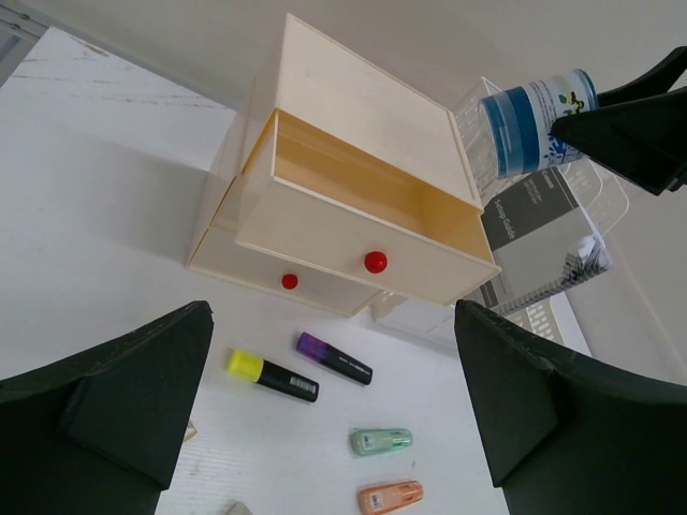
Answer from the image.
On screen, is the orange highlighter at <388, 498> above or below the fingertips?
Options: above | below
below
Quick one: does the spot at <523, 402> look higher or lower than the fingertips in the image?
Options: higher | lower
lower
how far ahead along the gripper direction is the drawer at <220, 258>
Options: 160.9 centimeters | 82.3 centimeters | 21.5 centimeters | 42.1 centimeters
21.5 centimeters
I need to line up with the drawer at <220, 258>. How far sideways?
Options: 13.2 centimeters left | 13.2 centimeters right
13.2 centimeters left
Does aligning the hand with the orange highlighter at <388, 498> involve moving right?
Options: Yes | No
Yes
